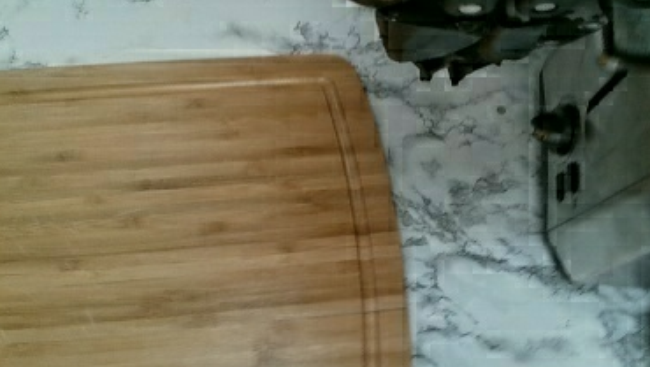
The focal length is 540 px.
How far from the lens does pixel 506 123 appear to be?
36.1 cm

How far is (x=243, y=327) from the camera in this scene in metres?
0.302

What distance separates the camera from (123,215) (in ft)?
1.051

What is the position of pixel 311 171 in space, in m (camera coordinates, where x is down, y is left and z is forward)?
(-0.008, 0.008, 0.330)

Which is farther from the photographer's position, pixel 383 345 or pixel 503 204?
pixel 503 204

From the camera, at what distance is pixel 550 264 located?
1.088 ft

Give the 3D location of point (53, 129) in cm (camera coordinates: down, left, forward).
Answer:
(-3.3, 16.4, 33.6)

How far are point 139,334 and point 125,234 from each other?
5.7 cm

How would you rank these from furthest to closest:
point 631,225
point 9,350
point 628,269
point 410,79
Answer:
point 410,79 > point 9,350 > point 628,269 > point 631,225

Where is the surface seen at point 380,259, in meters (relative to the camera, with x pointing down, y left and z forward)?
(0.044, -0.032, 0.314)

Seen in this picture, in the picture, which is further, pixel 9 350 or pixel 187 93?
pixel 187 93

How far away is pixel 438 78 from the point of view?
14.61 inches

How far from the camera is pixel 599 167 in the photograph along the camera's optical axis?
0.843ft

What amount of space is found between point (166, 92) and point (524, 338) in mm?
265

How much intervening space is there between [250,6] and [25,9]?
0.156 metres

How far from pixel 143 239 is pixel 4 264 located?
0.250 ft

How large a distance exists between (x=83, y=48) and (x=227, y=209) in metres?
0.161

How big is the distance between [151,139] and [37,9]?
14.4 cm

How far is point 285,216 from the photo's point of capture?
32.1 cm

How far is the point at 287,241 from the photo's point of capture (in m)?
0.316

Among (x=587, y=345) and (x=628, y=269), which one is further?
(x=587, y=345)

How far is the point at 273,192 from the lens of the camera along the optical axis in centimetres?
32.6

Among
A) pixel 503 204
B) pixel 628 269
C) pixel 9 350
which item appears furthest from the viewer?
pixel 503 204
